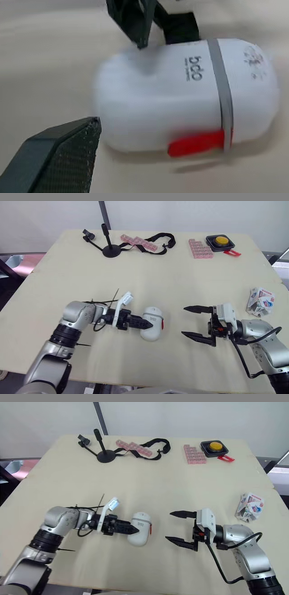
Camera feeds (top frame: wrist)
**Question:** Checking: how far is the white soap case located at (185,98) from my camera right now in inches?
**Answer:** 7.6 inches.

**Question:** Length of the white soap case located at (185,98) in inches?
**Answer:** 4.3 inches.

